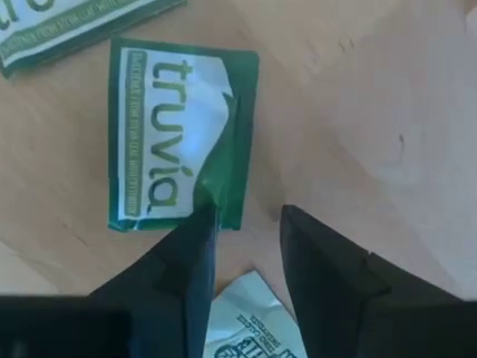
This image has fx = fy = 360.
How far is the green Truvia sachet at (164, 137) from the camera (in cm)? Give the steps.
Actual span ~ 3.8 cm
Edge pixels: (110, 133), (250, 145)
Span in the image = sqrt((250 - 110)**2 + (145 - 133)**2) = 141 px
Distance from the camera = focal length * actual span / span in the image = 360 * 3.8 / 141 = 9.7 cm
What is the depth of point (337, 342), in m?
0.07
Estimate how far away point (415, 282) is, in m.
0.06
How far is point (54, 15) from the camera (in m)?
0.09
